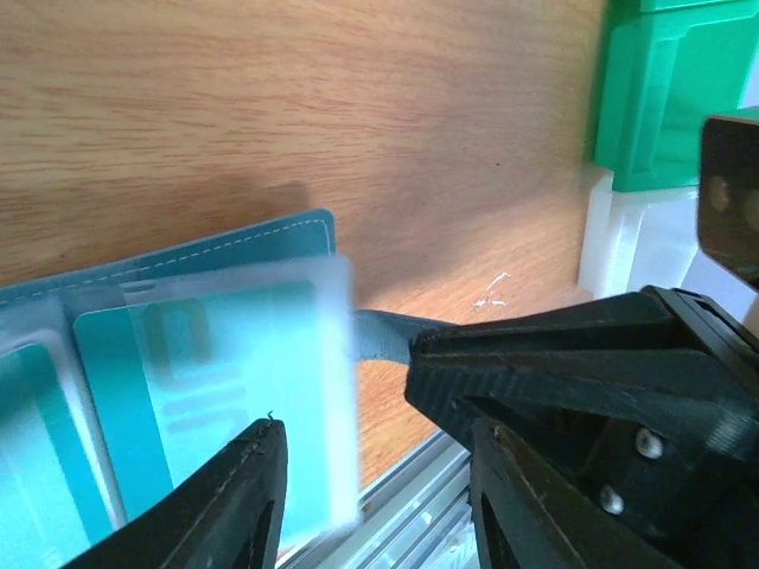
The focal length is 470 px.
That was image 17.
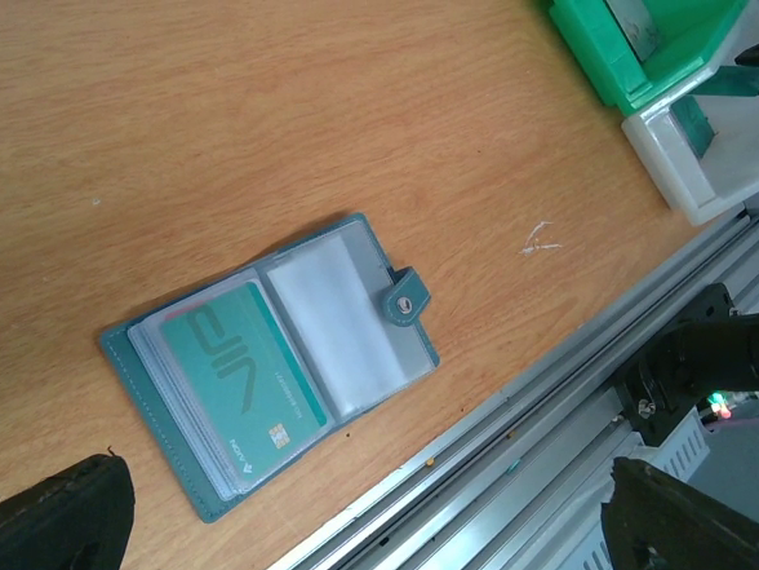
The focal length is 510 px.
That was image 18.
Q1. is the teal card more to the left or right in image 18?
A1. left

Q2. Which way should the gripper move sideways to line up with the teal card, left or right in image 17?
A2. left

